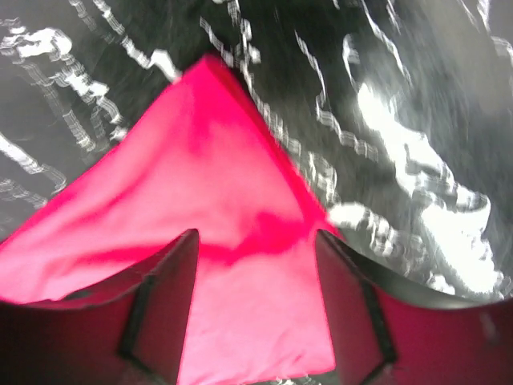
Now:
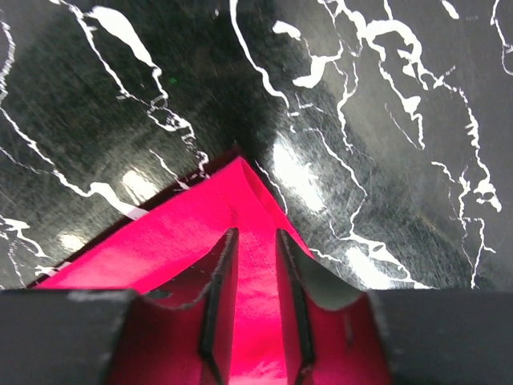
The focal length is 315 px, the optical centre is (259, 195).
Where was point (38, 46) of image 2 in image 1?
out of view
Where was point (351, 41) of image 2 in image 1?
out of view
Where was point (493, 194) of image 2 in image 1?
out of view
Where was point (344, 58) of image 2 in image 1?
out of view
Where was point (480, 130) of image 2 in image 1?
out of view
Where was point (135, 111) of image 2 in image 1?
out of view
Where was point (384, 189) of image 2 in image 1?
[430, 72]
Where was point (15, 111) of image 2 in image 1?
out of view
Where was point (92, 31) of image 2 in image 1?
out of view
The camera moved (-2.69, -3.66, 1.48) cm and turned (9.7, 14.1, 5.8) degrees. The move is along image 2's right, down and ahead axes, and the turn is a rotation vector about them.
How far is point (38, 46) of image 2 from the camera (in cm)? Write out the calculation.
Match in image 1: out of view, so can't triangulate
Estimated depth ≈ 12.0 cm
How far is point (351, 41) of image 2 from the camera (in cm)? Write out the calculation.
Match in image 1: out of view, so can't triangulate
Estimated depth ≈ 13.1 cm
